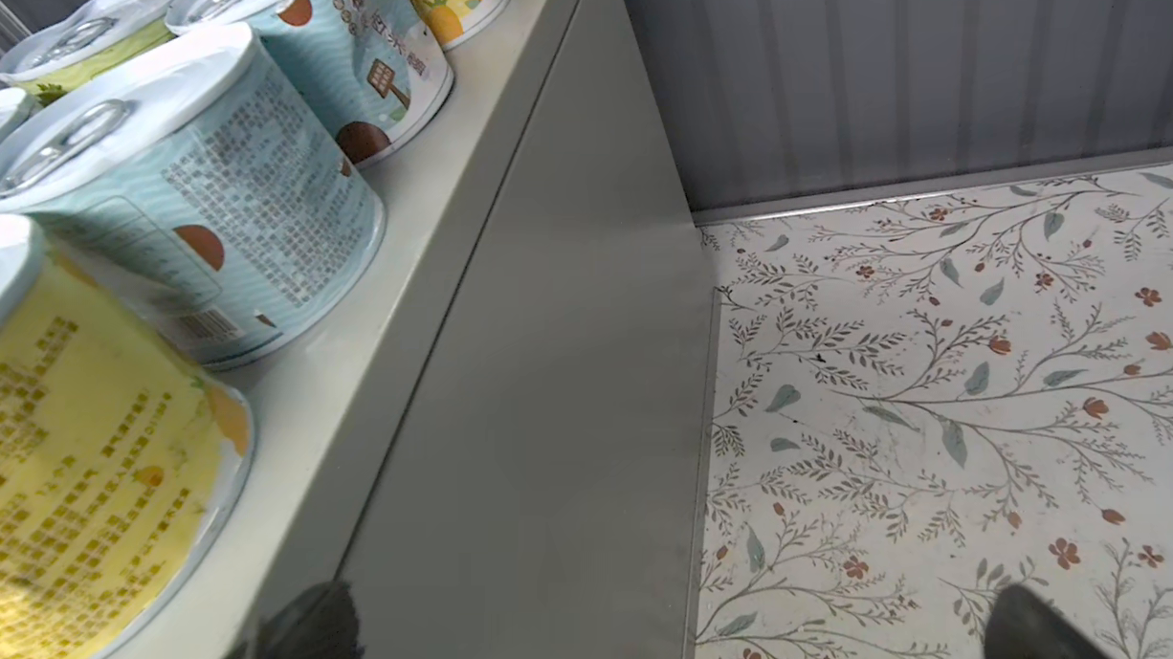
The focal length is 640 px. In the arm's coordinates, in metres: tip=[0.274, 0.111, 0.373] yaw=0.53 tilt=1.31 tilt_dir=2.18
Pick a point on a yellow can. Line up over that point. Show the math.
Yellow can: pixel (16, 457)
Spot straight below the gripper: below the picture
Offset right in the picture ≈ -0.110 m
Offset up in the picture ≈ 0.026 m
Picture right, in the arm's axes = (cos(yaw), sin(yaw)) = (cos(0.53), sin(0.53)) = (0.863, 0.506)
Picture up, in the arm's axes = (-sin(yaw), cos(yaw)) = (-0.506, 0.863)
Move = offset right × picture right + offset up × picture up = -0.110 × (0.863, 0.506) + 0.026 × (-0.506, 0.863) = (-0.108, -0.033) m
New position = tip + move = (0.274, 0.111) + (-0.108, -0.033) = (0.166, 0.078) m
Length of the move = √((-0.108)² + (-0.033)²) = 0.113 m
Lined up before moving (within 0.02 m)? 0.113 ≥ 0.02, so no
